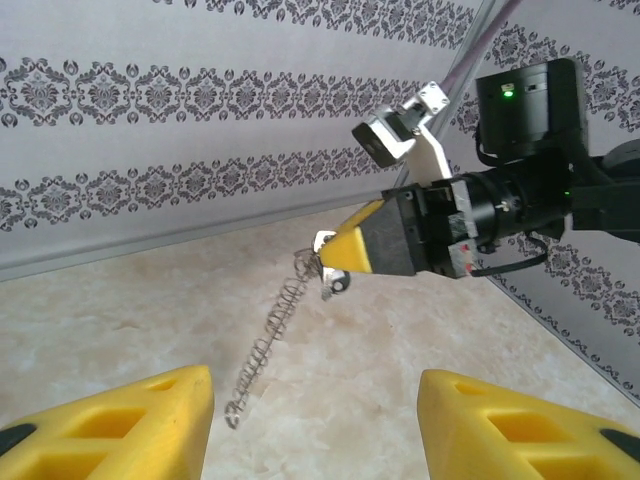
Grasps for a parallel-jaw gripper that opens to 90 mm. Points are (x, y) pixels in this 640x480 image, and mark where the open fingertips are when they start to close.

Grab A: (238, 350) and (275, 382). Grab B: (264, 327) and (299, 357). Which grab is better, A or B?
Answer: A

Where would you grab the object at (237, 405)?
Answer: [[237, 369], [264, 381]]

